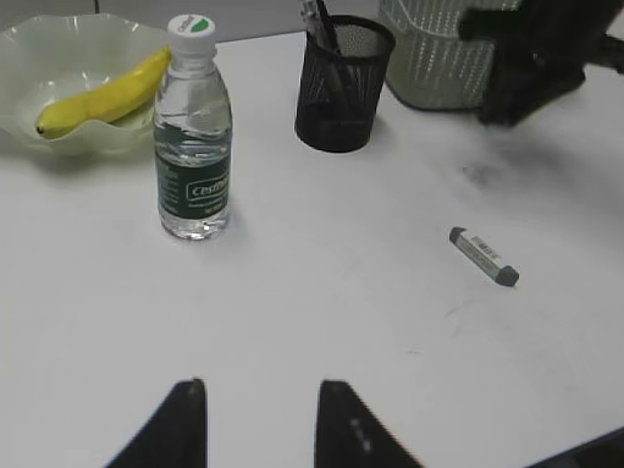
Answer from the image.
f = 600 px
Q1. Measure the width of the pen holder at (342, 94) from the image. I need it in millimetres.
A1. 73 mm.

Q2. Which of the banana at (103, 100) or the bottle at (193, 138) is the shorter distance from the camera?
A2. The bottle.

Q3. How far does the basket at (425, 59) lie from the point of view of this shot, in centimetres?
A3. 60.0 cm.

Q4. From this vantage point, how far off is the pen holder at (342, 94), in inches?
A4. 21.5 in.

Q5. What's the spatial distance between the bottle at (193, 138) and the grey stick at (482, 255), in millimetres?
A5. 251 mm.

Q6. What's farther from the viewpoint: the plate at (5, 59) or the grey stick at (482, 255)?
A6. The plate.

